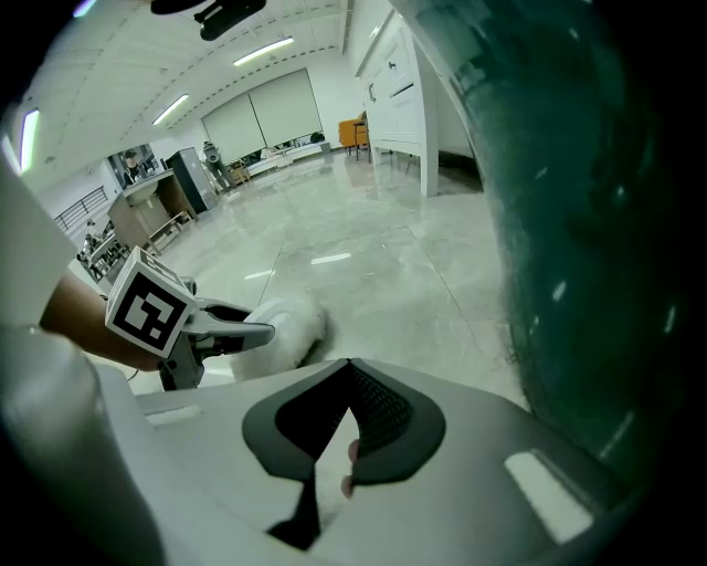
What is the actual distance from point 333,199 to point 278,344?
2.334 ft

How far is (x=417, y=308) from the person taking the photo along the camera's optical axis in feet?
0.90

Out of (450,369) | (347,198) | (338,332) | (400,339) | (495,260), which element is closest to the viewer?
(450,369)

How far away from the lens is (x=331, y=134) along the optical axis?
338.4 centimetres

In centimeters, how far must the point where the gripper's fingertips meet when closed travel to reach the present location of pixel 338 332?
17.2

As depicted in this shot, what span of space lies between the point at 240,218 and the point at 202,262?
457 millimetres

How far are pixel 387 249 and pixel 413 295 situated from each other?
0.15 m

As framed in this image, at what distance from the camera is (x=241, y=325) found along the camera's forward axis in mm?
184

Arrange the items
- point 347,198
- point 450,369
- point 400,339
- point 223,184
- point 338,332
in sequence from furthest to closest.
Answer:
point 223,184, point 347,198, point 338,332, point 400,339, point 450,369

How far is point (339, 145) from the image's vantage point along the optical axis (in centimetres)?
358.0

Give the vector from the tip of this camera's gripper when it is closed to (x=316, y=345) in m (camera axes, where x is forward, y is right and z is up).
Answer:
(0.156, -0.053, -0.059)

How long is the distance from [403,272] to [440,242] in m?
0.14

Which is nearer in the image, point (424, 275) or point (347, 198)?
point (424, 275)

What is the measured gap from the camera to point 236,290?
40.9 centimetres

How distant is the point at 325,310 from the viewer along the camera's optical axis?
0.31 m

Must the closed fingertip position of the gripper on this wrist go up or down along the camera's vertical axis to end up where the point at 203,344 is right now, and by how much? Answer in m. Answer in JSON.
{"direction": "down", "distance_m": 0.024}

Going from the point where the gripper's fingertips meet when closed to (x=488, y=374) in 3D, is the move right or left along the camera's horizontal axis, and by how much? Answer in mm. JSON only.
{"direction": "right", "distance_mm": 195}

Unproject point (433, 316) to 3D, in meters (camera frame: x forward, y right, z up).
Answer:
(0.257, 0.134, -0.064)

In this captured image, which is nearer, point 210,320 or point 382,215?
point 210,320

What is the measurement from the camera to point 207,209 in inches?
74.40

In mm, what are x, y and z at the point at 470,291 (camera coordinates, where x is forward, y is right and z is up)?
(272, 218, -25)

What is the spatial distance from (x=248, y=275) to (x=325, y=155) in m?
3.88

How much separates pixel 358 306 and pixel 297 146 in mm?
5010

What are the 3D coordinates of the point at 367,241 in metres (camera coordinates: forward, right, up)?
(0.443, 0.039, 0.099)

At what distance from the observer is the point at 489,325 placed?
220 mm

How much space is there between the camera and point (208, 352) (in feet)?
0.51

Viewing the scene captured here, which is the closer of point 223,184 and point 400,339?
point 400,339
